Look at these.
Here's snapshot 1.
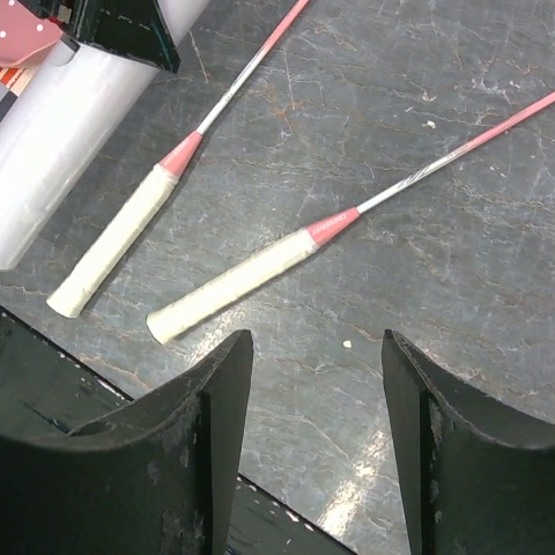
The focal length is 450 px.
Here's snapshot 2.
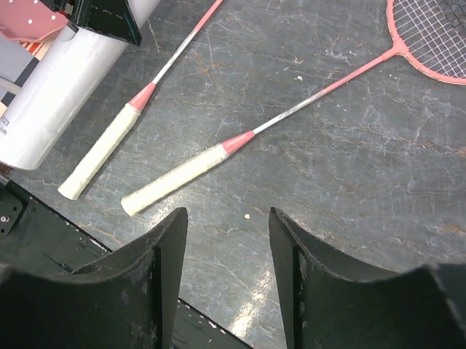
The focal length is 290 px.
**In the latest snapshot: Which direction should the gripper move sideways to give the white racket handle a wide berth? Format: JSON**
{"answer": "right"}

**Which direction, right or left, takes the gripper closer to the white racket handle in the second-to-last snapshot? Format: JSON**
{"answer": "left"}

